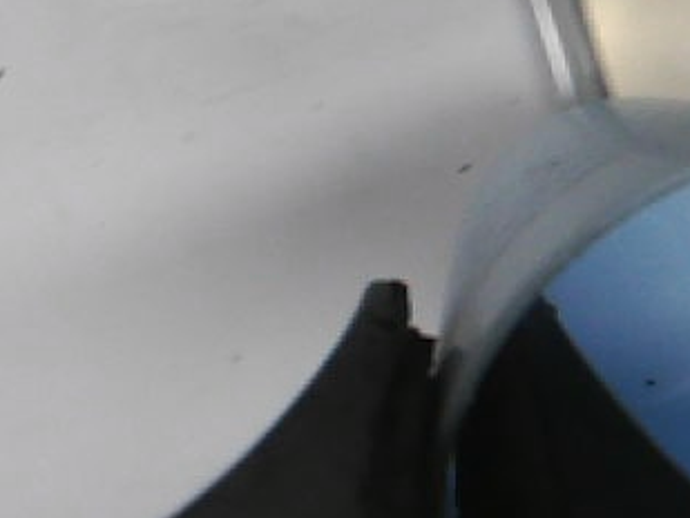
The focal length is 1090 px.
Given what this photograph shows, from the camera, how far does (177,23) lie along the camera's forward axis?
256 millimetres

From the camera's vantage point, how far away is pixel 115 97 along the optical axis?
0.849ft

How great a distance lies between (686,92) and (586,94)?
2.1cm

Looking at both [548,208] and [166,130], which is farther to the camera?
[166,130]

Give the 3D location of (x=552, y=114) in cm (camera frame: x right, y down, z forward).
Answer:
(4.9, -3.4, 25.4)

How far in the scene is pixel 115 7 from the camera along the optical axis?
0.255m

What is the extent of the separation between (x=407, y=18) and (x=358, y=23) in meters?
0.012

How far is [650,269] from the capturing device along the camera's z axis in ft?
0.675

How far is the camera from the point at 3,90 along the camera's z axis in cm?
25.9

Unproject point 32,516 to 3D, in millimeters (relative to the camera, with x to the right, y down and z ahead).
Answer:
(-71, 58, 275)

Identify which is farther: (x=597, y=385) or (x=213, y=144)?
(x=213, y=144)

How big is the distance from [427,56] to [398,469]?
0.182 meters

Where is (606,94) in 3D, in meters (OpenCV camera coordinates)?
(0.054, -0.033, 0.220)

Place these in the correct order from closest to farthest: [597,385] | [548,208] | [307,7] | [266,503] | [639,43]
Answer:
[266,503] → [597,385] → [548,208] → [639,43] → [307,7]

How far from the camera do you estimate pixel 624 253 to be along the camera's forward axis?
20.7 centimetres

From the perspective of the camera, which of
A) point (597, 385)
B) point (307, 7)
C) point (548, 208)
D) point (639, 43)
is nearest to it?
point (597, 385)

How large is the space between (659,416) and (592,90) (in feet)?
0.219

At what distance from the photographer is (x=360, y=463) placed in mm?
86

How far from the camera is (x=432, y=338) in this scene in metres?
0.115

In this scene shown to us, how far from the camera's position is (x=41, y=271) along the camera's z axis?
266mm

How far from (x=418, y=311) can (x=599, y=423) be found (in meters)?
0.171

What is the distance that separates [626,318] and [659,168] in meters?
0.041

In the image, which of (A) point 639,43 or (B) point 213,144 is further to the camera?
(B) point 213,144
